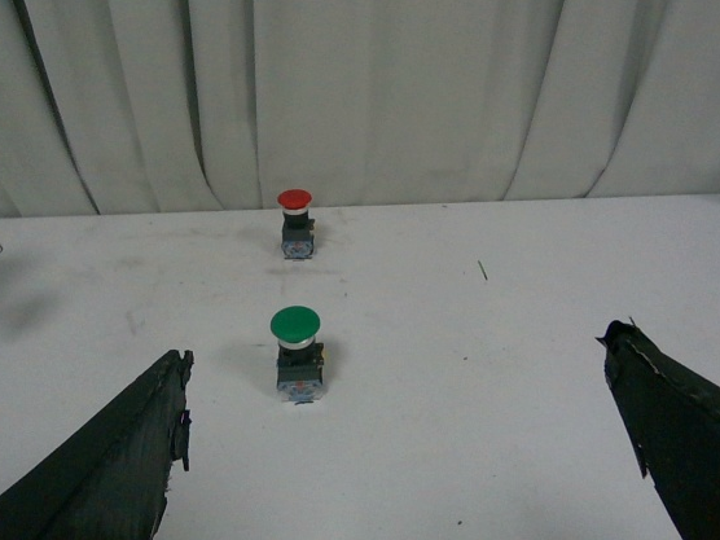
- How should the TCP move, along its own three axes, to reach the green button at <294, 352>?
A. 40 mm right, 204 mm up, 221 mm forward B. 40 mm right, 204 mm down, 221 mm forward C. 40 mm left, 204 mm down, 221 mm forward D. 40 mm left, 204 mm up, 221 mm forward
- C. 40 mm left, 204 mm down, 221 mm forward
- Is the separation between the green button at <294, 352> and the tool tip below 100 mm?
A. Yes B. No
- B. No
